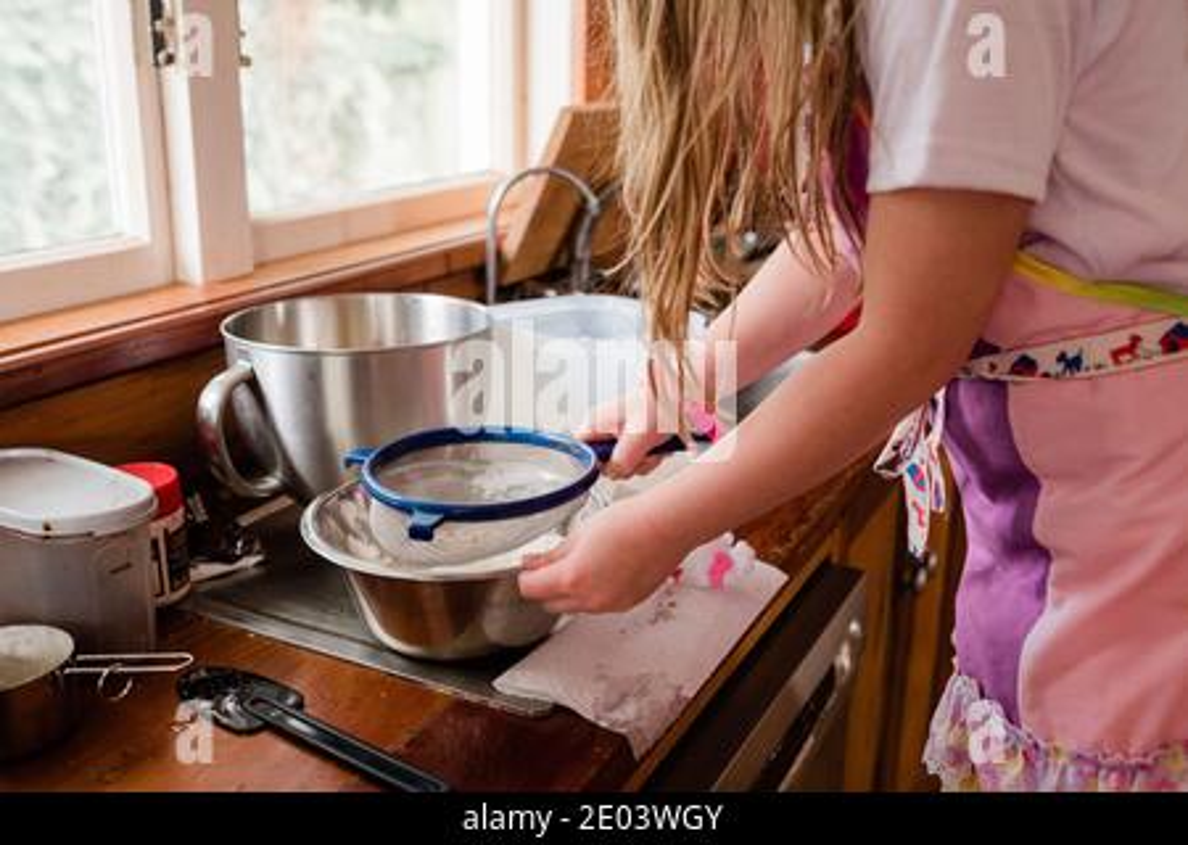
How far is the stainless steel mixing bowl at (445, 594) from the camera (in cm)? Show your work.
Endpoints: (301, 516), (555, 623)
Actual size ≈ 17.5 cm
Size in pixels = √((555 - 301)² + (623 - 516)²) = 276 px
Focal length ≈ 1170 px
Distance = focal length · actual size / size in pixels = 1170 · 17.5 / 276 = 74.2 cm
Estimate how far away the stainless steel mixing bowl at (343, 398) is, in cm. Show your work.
Endpoints: (197, 398), (487, 396)
Actual size ≈ 22.7 cm
Size in pixels = √((487 - 197)² + (398 - 396)²) = 290 px
Distance = focal length · actual size / size in pixels = 1170 · 22.7 / 290 = 91.6 cm
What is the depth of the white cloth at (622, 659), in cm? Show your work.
Endpoints: (494, 685), (787, 577)
Actual size ≈ 20.6 cm
Size in pixels = √((787 - 494)² + (685 - 577)²) = 312 px
Distance = focal length · actual size / size in pixels = 1170 · 20.6 / 312 = 77.2 cm
